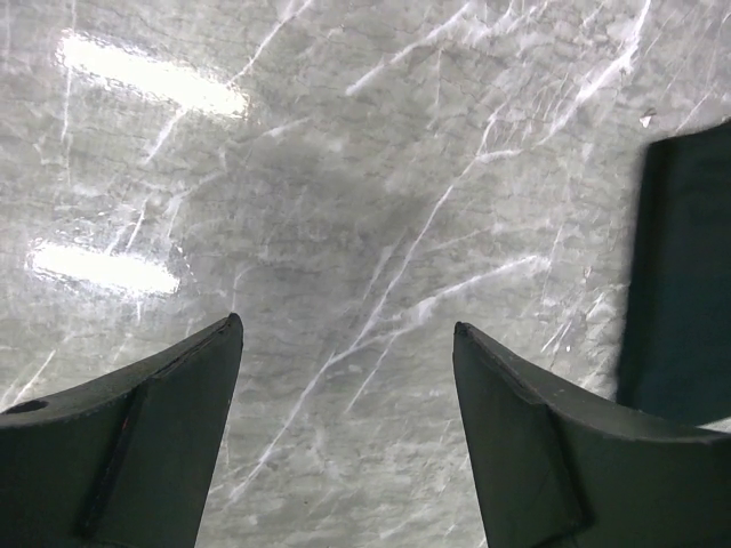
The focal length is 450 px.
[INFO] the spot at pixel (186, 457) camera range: 4.2 in.
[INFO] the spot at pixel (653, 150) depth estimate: 11.4 in.
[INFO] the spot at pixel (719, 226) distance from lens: 12.5 in.
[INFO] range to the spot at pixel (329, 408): 10.8 in.
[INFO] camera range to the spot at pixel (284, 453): 10.8 in.
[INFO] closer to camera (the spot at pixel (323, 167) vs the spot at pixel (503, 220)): The spot at pixel (323, 167).
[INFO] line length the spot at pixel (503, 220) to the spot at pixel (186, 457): 8.8 in.
